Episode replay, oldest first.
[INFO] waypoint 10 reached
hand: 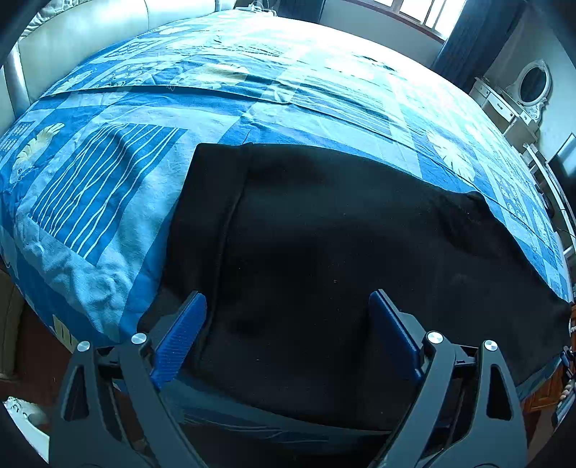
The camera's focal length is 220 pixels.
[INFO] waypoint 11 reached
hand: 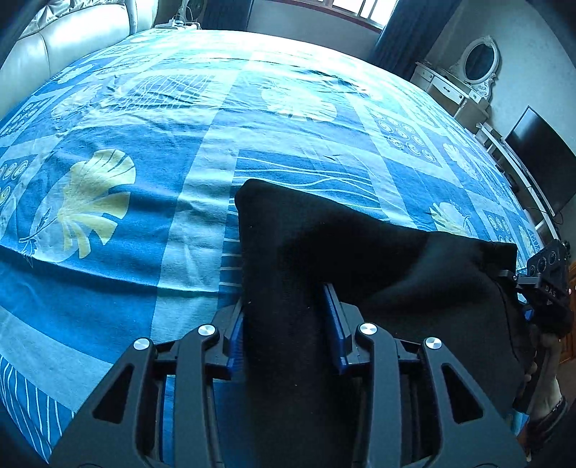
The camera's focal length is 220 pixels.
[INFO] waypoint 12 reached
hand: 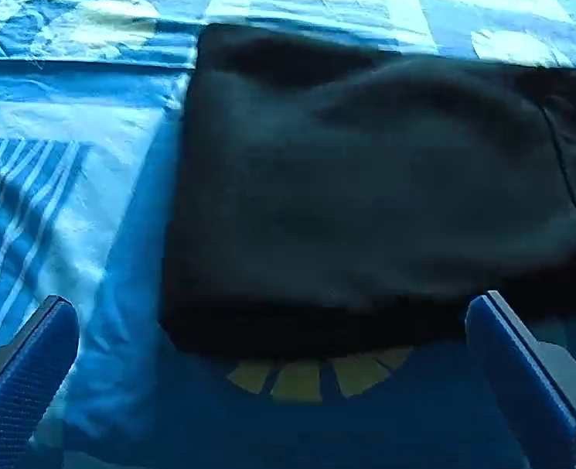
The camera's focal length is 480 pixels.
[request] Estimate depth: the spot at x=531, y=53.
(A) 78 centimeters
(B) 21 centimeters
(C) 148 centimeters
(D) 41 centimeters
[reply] D
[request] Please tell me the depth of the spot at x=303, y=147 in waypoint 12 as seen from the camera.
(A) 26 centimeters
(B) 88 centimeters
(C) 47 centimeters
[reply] A
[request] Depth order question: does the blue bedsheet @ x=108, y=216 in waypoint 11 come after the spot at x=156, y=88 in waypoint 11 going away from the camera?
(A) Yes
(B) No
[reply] B
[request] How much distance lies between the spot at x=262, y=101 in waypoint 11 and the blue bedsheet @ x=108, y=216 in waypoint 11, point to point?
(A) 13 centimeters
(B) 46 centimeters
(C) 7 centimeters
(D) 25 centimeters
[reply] D
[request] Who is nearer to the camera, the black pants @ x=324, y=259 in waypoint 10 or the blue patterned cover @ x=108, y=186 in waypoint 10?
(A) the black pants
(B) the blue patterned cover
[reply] A
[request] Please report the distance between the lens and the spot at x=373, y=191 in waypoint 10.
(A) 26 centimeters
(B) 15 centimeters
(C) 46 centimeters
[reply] B
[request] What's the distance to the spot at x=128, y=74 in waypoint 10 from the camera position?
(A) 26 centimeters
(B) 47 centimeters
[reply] A
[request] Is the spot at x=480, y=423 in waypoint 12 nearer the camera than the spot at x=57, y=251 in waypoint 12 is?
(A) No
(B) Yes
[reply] B
